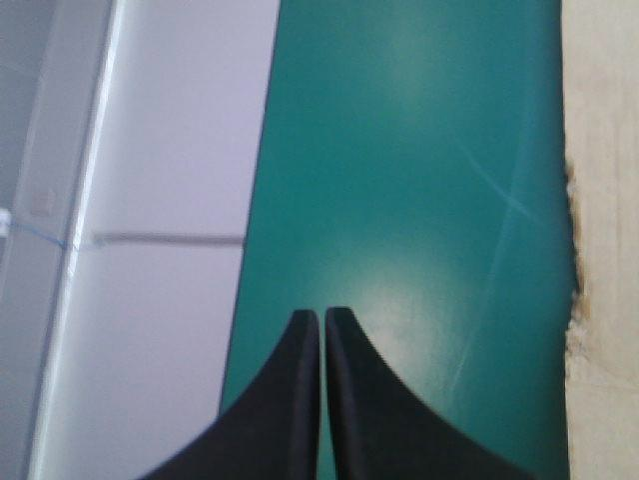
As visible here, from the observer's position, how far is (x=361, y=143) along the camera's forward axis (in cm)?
34.2

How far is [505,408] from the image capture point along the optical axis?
268 mm

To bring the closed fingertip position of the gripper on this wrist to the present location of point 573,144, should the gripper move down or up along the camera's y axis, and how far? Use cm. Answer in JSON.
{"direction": "up", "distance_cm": 7.1}

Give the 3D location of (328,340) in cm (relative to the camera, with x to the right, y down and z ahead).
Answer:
(0.3, 2.5, 10.0)

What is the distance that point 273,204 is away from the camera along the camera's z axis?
1.210 feet

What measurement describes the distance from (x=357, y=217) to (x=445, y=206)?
59 mm

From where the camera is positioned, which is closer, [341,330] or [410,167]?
[341,330]

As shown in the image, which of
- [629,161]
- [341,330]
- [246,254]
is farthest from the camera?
[246,254]

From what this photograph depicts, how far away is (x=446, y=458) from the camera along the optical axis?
61mm

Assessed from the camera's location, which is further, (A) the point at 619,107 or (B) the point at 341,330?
(A) the point at 619,107

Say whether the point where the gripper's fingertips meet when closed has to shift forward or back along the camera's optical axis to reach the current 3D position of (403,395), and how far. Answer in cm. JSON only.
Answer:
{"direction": "back", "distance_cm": 4.1}

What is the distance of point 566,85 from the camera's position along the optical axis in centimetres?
28.3

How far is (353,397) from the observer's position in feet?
0.257

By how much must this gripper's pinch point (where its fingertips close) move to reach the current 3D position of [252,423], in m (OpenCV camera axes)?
(-0.011, -0.001, -0.048)

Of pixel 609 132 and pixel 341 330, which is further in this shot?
pixel 609 132

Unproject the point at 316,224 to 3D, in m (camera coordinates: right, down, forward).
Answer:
(0.000, 0.006, 0.347)

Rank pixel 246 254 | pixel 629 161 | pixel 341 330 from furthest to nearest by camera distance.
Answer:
1. pixel 246 254
2. pixel 629 161
3. pixel 341 330

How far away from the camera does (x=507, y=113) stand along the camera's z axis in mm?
298

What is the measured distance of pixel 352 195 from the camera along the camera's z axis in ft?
1.106

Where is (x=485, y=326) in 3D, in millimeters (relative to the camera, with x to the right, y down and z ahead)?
(96, 63, 280)

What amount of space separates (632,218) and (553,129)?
64 mm

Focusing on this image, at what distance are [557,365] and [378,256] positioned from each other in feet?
0.380

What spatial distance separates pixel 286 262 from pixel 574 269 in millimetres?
182

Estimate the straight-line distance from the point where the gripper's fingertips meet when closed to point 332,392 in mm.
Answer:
24

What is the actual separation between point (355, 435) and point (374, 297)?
0.250 metres

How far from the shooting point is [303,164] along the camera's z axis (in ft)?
1.188

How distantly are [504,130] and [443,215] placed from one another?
0.202 feet
